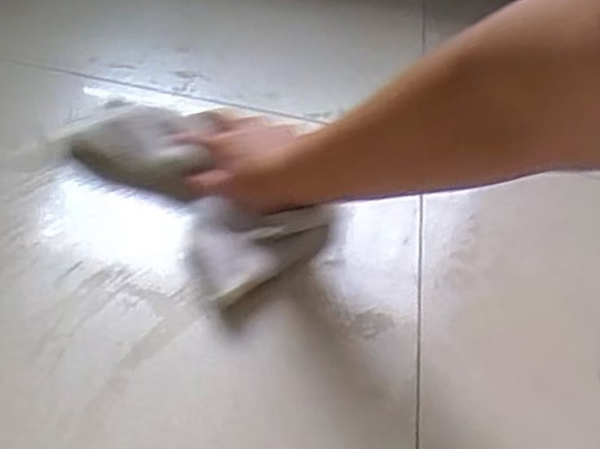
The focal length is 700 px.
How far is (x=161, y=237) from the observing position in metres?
0.55

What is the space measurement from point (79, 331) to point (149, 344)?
51mm

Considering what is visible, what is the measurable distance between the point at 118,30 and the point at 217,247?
67.7 centimetres

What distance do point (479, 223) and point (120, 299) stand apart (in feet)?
1.03

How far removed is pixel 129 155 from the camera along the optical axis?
607 mm

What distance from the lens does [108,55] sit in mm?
1111

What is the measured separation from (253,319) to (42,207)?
208mm

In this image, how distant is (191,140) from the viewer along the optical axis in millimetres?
615

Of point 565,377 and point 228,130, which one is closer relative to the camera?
point 565,377

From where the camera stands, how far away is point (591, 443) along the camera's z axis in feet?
1.56

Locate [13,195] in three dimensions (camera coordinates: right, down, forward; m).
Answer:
(-0.240, -0.024, 0.571)

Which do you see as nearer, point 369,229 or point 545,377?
point 545,377

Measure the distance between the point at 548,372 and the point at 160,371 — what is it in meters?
0.27

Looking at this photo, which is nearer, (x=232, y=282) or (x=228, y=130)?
(x=232, y=282)

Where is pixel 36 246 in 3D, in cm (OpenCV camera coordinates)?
(-20.6, 1.7, 53.2)

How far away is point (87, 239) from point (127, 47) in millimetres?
661

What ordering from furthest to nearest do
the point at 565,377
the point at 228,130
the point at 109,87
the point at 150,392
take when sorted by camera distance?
1. the point at 109,87
2. the point at 228,130
3. the point at 565,377
4. the point at 150,392

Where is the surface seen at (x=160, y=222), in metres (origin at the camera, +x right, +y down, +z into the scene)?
(-0.116, -0.001, 0.572)

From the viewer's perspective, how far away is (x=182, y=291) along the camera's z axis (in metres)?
0.52

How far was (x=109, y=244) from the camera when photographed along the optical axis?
541mm

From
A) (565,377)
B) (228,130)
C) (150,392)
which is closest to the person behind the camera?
(150,392)

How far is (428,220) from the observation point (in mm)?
632

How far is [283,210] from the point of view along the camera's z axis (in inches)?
22.17
